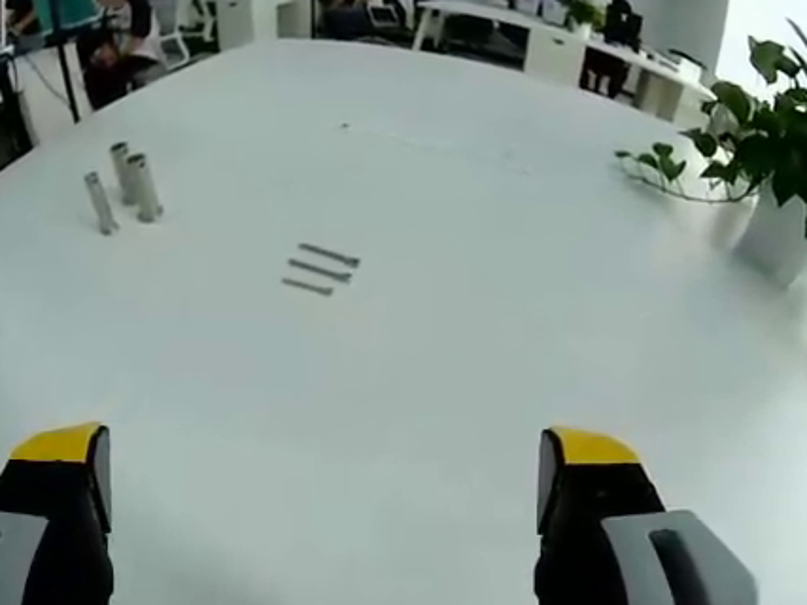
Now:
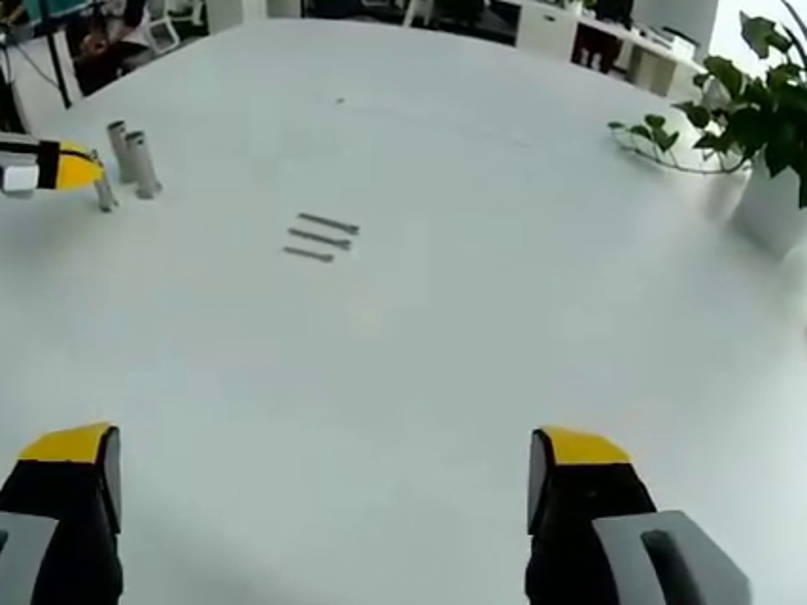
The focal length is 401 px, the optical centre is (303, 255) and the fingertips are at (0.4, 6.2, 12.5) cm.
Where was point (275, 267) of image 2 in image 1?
[274, 297]
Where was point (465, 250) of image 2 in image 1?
[468, 282]
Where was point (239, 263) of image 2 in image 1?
[238, 292]
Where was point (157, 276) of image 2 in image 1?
[156, 302]
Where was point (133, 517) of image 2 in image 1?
[126, 523]
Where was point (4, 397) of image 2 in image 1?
[0, 410]
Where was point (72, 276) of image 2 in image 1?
[71, 298]
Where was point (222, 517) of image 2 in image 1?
[214, 532]
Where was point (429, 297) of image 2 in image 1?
[430, 331]
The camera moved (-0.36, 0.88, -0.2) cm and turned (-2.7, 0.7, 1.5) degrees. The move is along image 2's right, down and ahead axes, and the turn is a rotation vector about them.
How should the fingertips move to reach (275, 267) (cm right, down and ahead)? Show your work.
Same point in image 1: (274, 297)
Lens distortion: small
With the camera's turn undone = (274, 297) rotated by (2.7, -0.7, -1.5) degrees = (270, 279)
Parallax in y = 279 - 267 = 12 px
Pixels from centre = 279 - 255 = 24 px
Depth = (focal length * move down - pixels from centre * move ahead) / parallax = (401 * 0.88 - 24 * (-0.2)) / 12 = (352.88 - (-4.8)) / 12 = 357.68 / 12 = 29.8 cm
Right of the camera = (x - centre x) * depth / focal length = (275 - 303) * 29.8 / 401 = -2.1 cm
Down from the camera = (y - centre y) * depth / focal length = (267 - 255) * 29.8 / 401 = 0.9 cm
Offset = (right, down, depth) - fingertips = (-2.1, 0.9, 29.8) - (0.4, 6.2, 12.5) = (-2.5, -5.3, 17.3) cm
Would closing now pinch that exact spot? no
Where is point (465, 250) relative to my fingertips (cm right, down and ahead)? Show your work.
Same point in image 1: (468, 282)
Lens distortion: too large to triangulate
Depth by eye: about 29.9 cm
Right of the camera: about 12.8 cm
Down from the camera: about -0.4 cm
Offset = (right, down, depth) - fingertips = (12.8, -0.4, 29.9) - (0.4, 6.2, 12.5) = (12.4, -6.6, 17.4) cm
Would closing now pinch that exact spot? no
